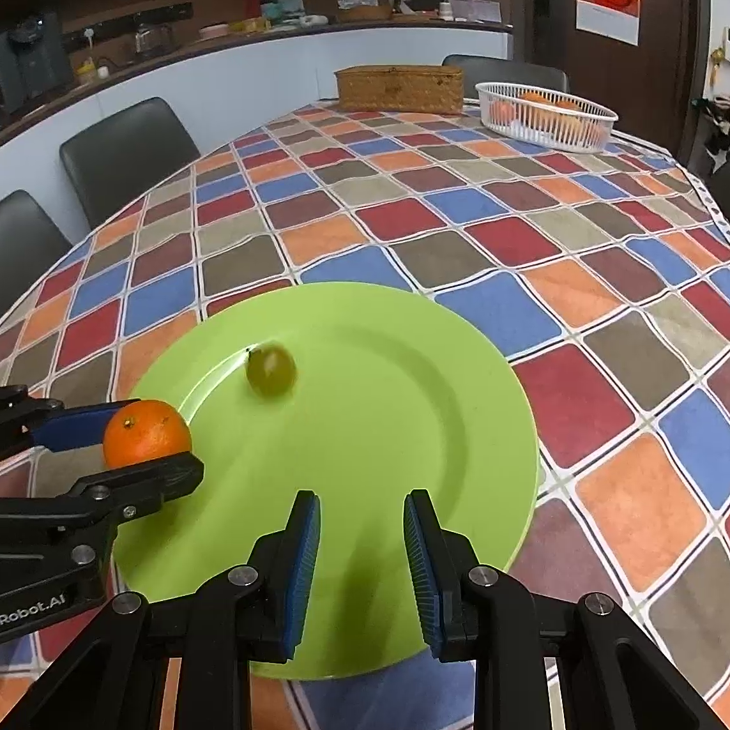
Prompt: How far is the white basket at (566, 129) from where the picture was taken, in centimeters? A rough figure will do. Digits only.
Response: 47

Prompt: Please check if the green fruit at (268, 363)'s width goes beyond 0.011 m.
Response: yes

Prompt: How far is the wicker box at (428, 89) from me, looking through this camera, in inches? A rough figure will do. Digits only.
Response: 23

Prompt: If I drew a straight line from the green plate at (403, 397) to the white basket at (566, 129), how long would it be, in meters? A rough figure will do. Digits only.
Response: 0.59

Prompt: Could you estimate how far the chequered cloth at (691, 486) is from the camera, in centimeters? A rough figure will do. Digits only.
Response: 16

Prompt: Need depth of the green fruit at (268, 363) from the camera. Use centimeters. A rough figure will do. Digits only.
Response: 20

